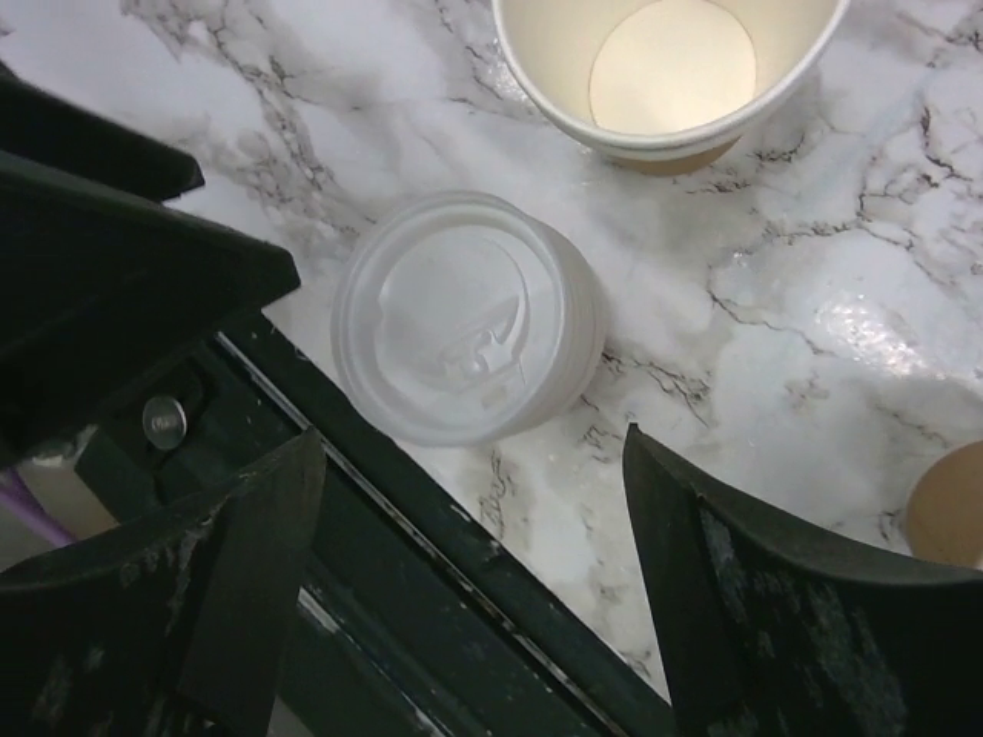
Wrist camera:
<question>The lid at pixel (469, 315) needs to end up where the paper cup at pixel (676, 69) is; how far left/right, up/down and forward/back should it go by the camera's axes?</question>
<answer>right by 0.082m; up by 0.099m; forward by 0.010m</answer>
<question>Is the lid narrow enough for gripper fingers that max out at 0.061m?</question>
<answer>no</answer>
